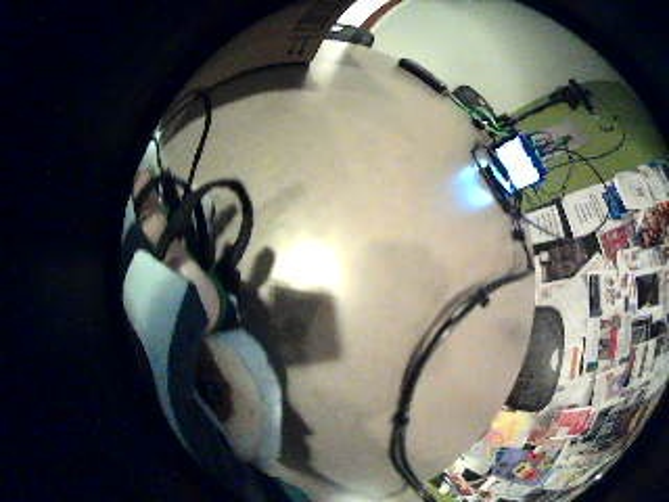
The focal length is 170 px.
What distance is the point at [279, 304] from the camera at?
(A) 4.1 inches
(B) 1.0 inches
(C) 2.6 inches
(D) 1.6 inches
C
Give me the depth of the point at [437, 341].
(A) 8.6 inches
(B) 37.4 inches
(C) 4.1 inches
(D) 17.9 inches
C
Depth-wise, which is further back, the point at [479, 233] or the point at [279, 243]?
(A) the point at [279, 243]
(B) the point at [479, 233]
B
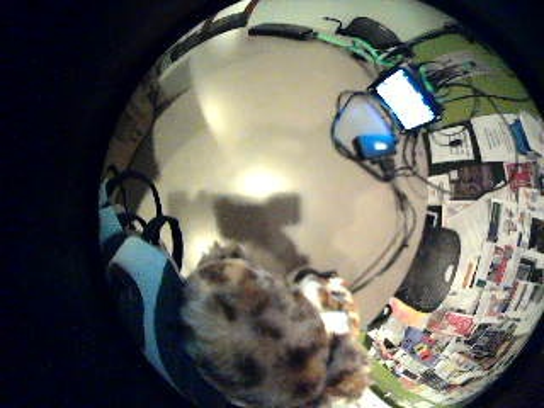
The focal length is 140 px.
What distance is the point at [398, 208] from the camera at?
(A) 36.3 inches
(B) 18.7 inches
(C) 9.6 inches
C
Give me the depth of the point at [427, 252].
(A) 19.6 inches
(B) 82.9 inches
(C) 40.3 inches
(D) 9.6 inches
A
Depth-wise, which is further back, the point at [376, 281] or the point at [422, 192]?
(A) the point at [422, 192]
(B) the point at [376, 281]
A
